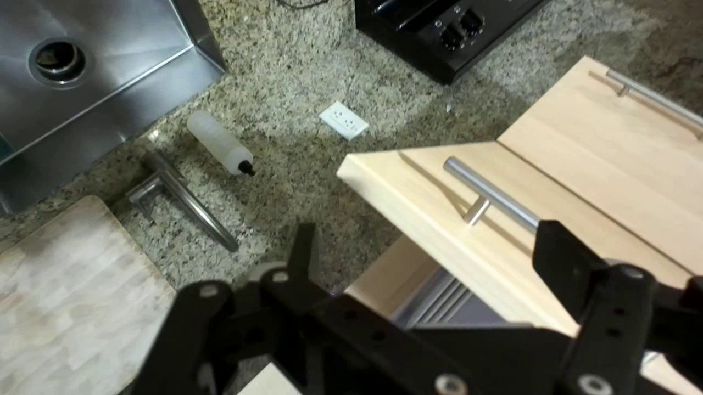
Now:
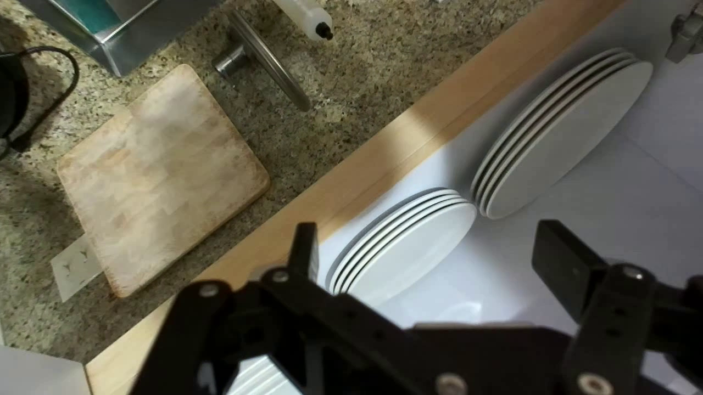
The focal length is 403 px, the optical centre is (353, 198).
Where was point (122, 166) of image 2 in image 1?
[11, 315]
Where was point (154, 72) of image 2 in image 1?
[54, 206]
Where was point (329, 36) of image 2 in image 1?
[251, 171]
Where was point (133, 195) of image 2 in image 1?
[27, 350]
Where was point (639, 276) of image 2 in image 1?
on the gripper
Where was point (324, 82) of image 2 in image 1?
[245, 211]
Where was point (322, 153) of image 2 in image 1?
hidden
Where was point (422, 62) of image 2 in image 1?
[338, 195]
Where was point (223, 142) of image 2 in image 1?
[141, 282]
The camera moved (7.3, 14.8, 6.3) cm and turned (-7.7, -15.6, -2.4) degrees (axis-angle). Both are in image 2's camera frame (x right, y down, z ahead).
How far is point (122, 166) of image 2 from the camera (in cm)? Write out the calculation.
Match in image 1: (11, 315)
Lens distortion: small
With the camera's turn undone = (11, 315) rotated by (7.7, 15.6, 2.4) degrees = (170, 234)
Disparity in y = 234 - 166 = 68 px
Pixels from centre = 234 - 198 = 36 px
Depth = (focal length × move down - pixels from centre × move ahead) / disparity = (403 × 14.8 - 36 × 6.3) / 68 = (5964.4 - 226.8) / 68 = 5737.6 / 68 = 84.4 cm
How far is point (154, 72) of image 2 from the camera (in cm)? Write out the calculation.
Match in image 1: (54, 206)
Lens distortion: small
With the camera's turn undone = (54, 206) rotated by (7.7, 15.6, 2.4) degrees = (198, 145)
Disparity in y = 145 - 72 = 73 px
Pixels from centre = 145 - 198 = -53 px
Depth = (focal length × move down - pixels from centre × move ahead) / disparity = (403 × 14.8 - (-53) × 6.3) / 73 = (5964.4 - (-333.9)) / 73 = 6298.3 / 73 = 86.3 cm
